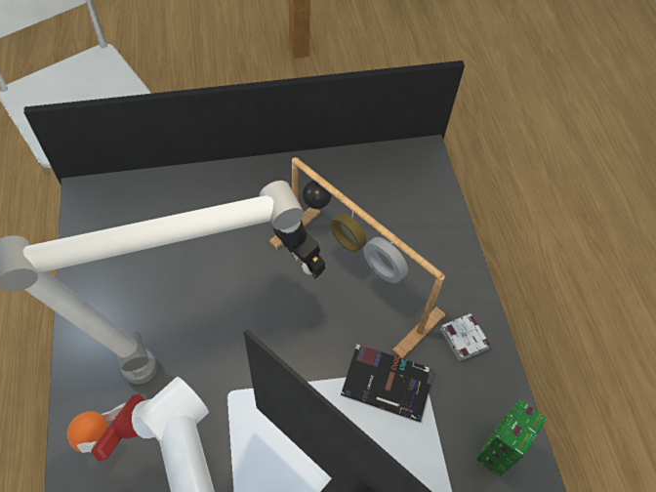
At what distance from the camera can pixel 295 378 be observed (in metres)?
0.979

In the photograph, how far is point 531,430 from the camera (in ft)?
4.154

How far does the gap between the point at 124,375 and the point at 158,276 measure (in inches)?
10.80

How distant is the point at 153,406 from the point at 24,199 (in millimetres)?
1704

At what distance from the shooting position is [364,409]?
1442 mm

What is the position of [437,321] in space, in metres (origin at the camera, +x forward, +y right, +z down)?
(1.554, 0.261, 0.180)

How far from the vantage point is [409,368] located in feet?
4.874

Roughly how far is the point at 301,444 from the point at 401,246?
444mm

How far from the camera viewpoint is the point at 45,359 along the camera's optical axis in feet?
7.084

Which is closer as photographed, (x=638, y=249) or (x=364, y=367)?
(x=364, y=367)

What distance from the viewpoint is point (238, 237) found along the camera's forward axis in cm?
166.9

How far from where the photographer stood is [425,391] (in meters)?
1.458

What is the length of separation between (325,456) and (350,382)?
0.976 feet

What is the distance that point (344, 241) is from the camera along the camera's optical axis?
1.496 m

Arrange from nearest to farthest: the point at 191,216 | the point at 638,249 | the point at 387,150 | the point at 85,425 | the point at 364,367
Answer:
the point at 191,216, the point at 85,425, the point at 364,367, the point at 387,150, the point at 638,249

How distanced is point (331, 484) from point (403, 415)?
218 millimetres

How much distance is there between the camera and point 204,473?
1061mm

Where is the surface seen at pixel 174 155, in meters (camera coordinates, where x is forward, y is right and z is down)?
(1.753, -0.420, -0.247)

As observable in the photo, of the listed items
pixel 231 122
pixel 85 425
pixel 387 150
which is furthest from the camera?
pixel 387 150

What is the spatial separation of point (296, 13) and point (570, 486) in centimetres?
207.5

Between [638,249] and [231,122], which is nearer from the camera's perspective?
[231,122]

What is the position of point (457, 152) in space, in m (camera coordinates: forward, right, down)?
(2.710, 0.534, -0.386)
